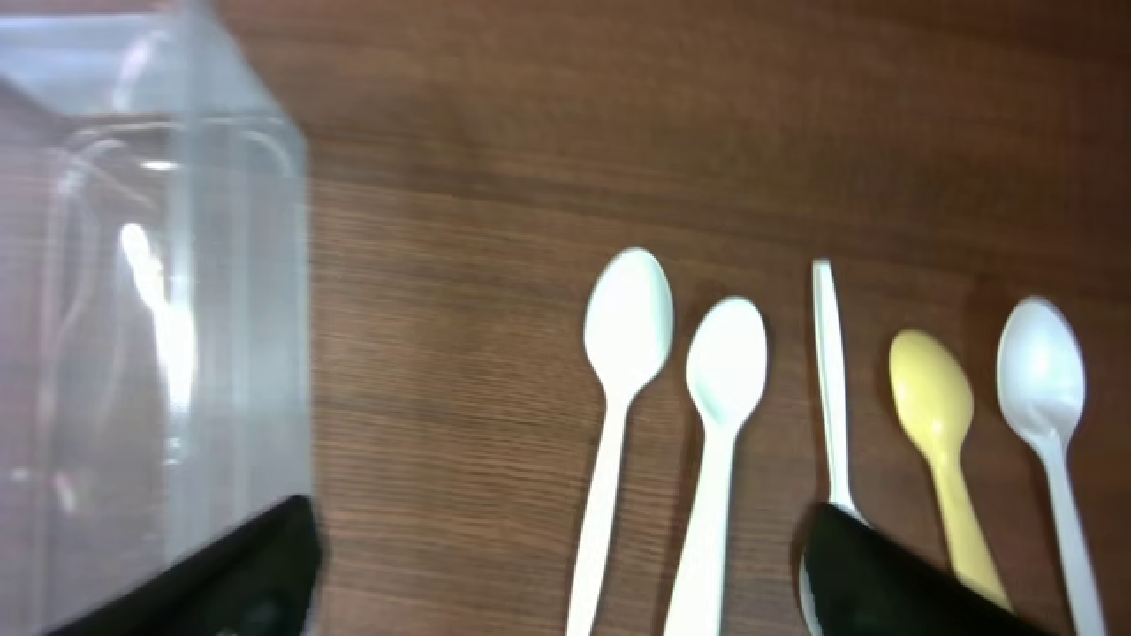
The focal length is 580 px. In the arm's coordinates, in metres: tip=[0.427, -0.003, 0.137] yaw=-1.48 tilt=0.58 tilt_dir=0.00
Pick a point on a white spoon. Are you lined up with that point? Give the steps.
White spoon: pixel (630, 310)
Where the gripper would land: (541, 449)
Offset right in the picture ≈ 0.037 m
Offset up in the picture ≈ 0.059 m
Picture right, in the arm's axes = (cos(yaw), sin(yaw)) = (cos(-1.48), sin(-1.48)) = (0.091, -0.996)
Picture up, in the arm's axes = (-sin(yaw), cos(yaw)) = (0.996, 0.091)
Move = offset right × picture right + offset up × picture up = 0.037 × (0.091, -0.996) + 0.059 × (0.996, 0.091) = (0.062, -0.031) m
Goal = tip + move = (0.427, -0.003) + (0.062, -0.031) = (0.489, -0.034) m
Length of the move = √(0.062² + (-0.031)²) = 0.069 m
Lined up (within 0.02 m)? 0.069 ≥ 0.02, so no
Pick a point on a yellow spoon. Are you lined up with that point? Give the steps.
Yellow spoon: pixel (928, 378)
Where the gripper would land: (541, 449)
Offset right in the picture ≈ 0.163 m
Offset up in the picture ≈ 0.029 m
Picture right, in the arm's axes = (cos(yaw), sin(yaw)) = (cos(-1.48), sin(-1.48)) = (0.091, -0.996)
Picture up, in the arm's axes = (-sin(yaw), cos(yaw)) = (0.996, 0.091)
Move = offset right × picture right + offset up × picture up = 0.163 × (0.091, -0.996) + 0.029 × (0.996, 0.091) = (0.044, -0.160) m
Goal = tip + move = (0.427, -0.003) + (0.044, -0.160) = (0.471, -0.163) m
Length of the move = √(0.044² + (-0.160)²) = 0.166 m
Lined up (within 0.02 m)? 0.166 ≥ 0.02, so no
